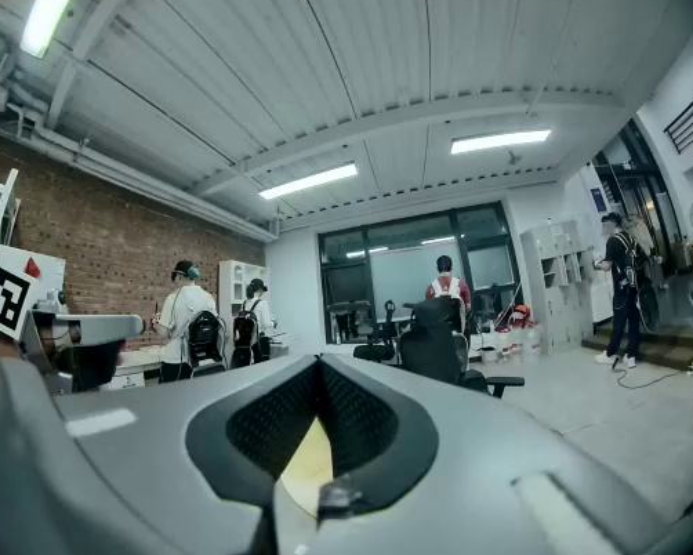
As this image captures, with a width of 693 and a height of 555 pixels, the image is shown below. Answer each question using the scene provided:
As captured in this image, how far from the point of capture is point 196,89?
98.5 cm

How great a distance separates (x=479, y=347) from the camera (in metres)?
3.053

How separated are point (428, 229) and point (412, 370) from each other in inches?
127.28

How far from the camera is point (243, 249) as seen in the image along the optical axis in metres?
3.523

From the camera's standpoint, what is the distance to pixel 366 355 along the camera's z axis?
2928 mm

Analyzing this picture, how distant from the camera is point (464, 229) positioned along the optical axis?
11.561 ft

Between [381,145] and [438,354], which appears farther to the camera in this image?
[381,145]

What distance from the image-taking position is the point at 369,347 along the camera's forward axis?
3002 mm

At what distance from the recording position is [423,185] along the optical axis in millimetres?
3214

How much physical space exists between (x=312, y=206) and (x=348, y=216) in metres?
0.673

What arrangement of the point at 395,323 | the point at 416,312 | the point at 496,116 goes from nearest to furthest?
1. the point at 416,312
2. the point at 496,116
3. the point at 395,323

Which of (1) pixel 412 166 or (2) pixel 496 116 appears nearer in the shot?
(2) pixel 496 116

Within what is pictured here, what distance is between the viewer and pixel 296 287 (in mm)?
3926

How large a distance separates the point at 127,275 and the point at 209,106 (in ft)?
6.403

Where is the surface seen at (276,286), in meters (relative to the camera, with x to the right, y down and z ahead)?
(-1.387, 0.197, 4.014)

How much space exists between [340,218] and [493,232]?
2829 mm

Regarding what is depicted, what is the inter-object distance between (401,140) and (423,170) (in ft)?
2.776

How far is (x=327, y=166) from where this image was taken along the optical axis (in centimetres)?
241.9

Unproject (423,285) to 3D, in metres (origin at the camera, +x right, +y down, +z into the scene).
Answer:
(1.363, 0.148, 3.664)

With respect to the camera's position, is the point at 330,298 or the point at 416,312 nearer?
the point at 416,312

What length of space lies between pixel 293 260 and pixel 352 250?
1.187 metres

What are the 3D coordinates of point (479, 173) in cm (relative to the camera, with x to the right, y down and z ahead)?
(221.2, -161.7, 287.7)

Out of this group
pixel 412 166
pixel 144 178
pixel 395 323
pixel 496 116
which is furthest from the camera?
pixel 395 323
